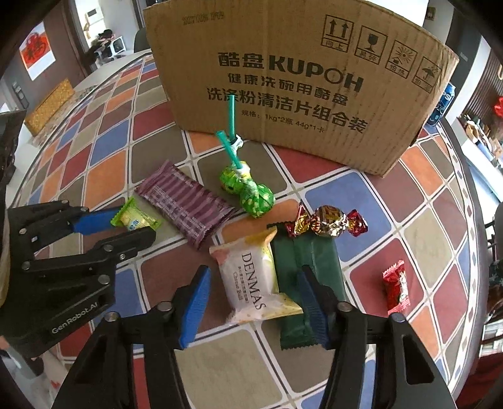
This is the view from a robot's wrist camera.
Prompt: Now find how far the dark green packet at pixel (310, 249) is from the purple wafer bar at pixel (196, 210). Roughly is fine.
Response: 4 inches

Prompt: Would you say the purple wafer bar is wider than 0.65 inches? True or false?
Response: true

